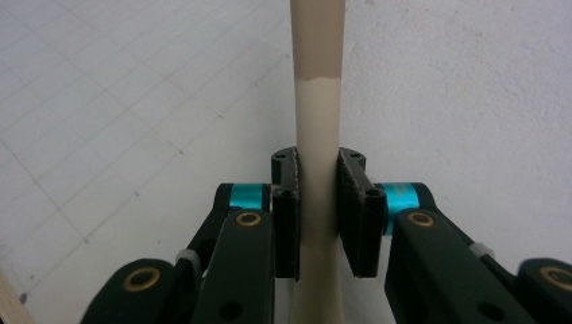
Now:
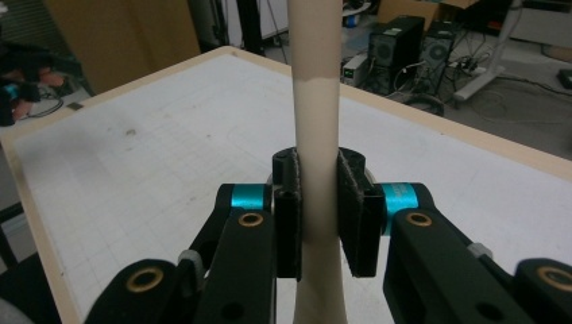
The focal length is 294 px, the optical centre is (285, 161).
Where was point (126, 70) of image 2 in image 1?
out of view
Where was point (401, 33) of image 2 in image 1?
out of view
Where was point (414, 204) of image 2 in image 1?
on the gripper
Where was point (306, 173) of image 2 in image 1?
moved
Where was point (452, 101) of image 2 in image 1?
out of view
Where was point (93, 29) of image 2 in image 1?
out of view
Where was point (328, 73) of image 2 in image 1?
moved
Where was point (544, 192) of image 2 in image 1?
out of view
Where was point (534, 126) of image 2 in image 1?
out of view
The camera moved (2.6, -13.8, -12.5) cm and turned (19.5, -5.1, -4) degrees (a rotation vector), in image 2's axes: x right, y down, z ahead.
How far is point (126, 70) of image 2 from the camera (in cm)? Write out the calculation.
Match in image 1: out of view, so can't triangulate
Depth ≈ 187.0 cm
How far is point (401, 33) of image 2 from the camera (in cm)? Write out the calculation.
Match in image 1: out of view, so can't triangulate
Depth ≈ 159.8 cm
